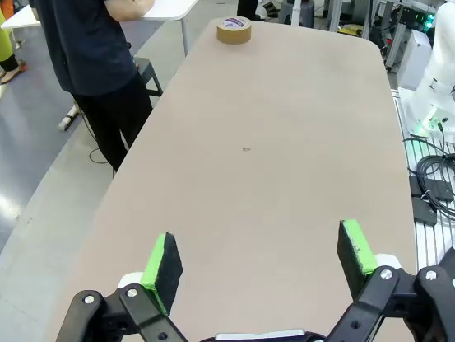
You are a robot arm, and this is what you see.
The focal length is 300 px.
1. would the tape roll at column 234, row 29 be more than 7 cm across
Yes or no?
yes
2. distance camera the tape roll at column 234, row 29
approx. 84.5 cm
